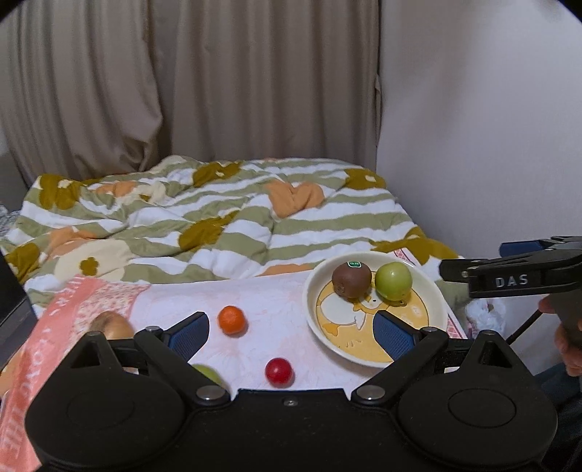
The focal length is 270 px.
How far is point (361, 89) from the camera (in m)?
1.19
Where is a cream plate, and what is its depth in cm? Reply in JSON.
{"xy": [340, 323], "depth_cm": 34.5}
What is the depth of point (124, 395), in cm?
5.2
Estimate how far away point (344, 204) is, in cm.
93.2
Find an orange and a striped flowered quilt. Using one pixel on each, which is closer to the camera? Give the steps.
Orange: at (231, 318), depth: about 32.4 cm
Striped flowered quilt: at (184, 220), depth: about 84.5 cm
Compare the depths: 32.4 < 84.5
Closer: orange
